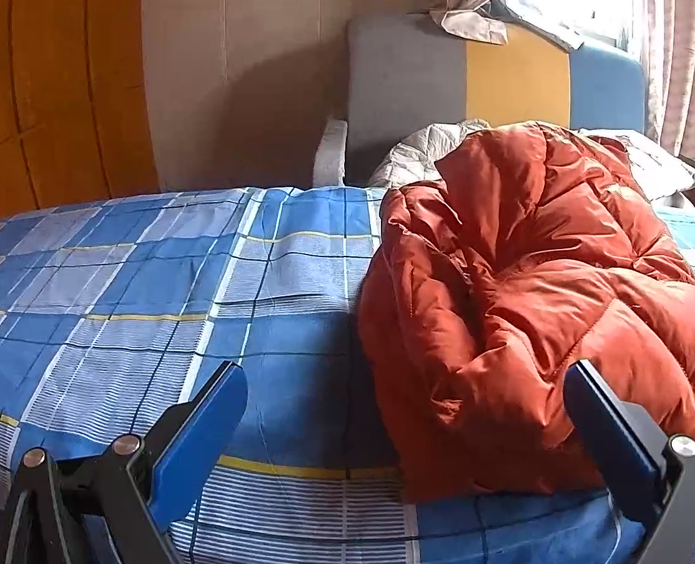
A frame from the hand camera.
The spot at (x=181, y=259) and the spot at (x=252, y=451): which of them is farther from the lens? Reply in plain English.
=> For the spot at (x=181, y=259) versus the spot at (x=252, y=451), the deeper object is the spot at (x=181, y=259).
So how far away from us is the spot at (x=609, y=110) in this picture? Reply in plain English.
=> The scene depth at the spot at (x=609, y=110) is 104.1 centimetres.
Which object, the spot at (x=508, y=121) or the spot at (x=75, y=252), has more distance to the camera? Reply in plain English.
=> From the camera's viewpoint, the farther of the spot at (x=508, y=121) and the spot at (x=75, y=252) is the spot at (x=508, y=121).
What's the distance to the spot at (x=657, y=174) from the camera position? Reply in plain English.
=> The spot at (x=657, y=174) is at a depth of 78.5 centimetres.
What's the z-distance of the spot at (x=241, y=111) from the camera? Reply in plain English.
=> The spot at (x=241, y=111) is at a depth of 143.7 centimetres.
